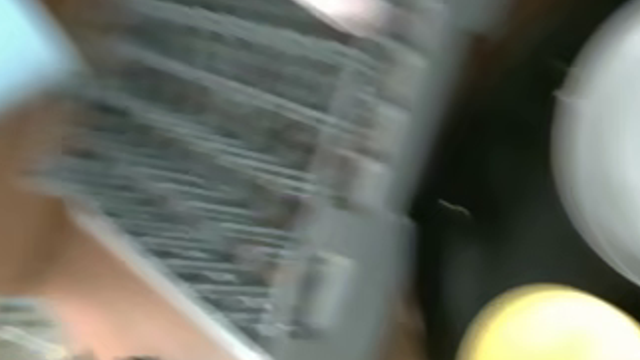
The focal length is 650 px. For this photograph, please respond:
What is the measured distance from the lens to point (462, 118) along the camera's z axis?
463mm

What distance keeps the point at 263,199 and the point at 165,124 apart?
0.555 ft

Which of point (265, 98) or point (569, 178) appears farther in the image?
point (265, 98)

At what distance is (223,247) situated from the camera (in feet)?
2.090

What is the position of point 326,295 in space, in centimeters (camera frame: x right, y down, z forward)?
(0.6, 8.2, 46.6)

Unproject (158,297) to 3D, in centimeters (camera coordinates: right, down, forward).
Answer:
(-17.8, 13.0, 73.8)

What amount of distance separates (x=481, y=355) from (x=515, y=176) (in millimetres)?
127

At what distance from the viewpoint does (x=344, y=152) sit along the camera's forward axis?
17.43 inches

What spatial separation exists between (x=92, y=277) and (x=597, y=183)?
2.203ft

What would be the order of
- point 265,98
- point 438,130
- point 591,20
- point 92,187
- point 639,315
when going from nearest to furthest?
point 639,315, point 591,20, point 438,130, point 265,98, point 92,187

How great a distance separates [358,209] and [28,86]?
0.746 ft

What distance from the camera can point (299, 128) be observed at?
59.4cm

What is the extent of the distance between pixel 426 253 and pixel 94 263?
1.758 feet

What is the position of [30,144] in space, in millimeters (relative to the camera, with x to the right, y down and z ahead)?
(-395, -50, 920)

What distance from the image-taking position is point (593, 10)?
41.1cm

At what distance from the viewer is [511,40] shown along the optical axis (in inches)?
17.88

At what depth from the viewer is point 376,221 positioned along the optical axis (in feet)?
1.528

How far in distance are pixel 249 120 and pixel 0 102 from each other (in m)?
0.348

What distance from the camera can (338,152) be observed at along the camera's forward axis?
0.438 metres

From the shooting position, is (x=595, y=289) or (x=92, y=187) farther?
(x=92, y=187)

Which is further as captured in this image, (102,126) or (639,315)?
(102,126)

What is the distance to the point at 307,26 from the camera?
1.974 feet

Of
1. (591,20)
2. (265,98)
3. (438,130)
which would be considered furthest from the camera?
(265,98)
